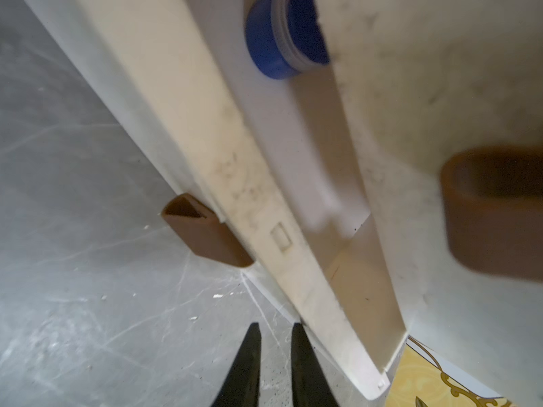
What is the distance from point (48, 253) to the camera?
0.301 ft

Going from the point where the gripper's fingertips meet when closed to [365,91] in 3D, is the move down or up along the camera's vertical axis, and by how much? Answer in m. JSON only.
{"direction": "up", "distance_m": 0.074}

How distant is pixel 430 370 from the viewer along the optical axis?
39.2cm

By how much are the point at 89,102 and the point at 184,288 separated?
0.094 metres

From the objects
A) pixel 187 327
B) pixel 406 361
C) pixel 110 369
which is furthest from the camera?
pixel 406 361

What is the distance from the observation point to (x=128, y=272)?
0.111 meters

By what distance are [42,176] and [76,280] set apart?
43mm

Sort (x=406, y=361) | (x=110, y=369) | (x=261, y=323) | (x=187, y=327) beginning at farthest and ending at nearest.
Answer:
(x=406, y=361)
(x=261, y=323)
(x=187, y=327)
(x=110, y=369)

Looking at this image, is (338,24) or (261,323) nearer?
(338,24)

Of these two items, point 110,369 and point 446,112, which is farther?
point 110,369

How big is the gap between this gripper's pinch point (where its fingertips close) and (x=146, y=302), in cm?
7.1

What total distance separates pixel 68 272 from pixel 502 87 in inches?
5.68

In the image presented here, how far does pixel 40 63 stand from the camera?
0.259 ft

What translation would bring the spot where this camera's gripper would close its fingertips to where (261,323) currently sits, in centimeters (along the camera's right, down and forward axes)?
(-0.9, 3.6, 8.3)

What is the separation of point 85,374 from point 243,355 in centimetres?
9.2

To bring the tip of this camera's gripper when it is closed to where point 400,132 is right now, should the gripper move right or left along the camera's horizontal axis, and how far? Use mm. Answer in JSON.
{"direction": "right", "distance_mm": 28}

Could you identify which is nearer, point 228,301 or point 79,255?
point 79,255

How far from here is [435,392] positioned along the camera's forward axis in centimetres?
38.0

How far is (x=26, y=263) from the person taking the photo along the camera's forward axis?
8.8cm

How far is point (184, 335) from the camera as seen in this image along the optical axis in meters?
0.138

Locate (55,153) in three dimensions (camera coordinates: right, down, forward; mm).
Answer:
(-81, -18, 86)

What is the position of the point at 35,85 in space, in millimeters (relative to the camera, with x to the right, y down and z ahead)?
(-82, -38, 80)

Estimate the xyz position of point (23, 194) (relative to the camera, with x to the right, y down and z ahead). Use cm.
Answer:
(-9.1, -0.3, 8.4)

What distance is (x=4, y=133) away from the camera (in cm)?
7.8

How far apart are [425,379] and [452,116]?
0.516 m

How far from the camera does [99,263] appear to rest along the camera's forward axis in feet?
0.337

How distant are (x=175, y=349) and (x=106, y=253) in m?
0.070
